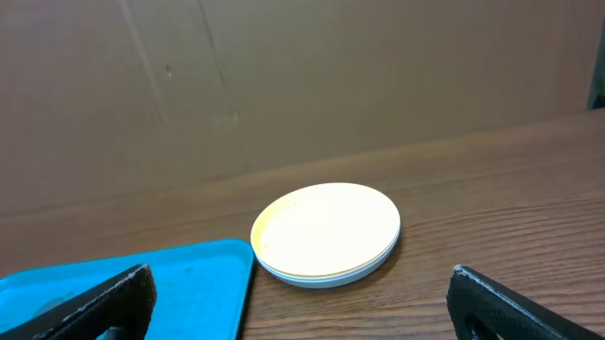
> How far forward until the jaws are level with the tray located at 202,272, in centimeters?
22.6
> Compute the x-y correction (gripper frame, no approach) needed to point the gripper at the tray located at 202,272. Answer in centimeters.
left 12.5, down 21.0
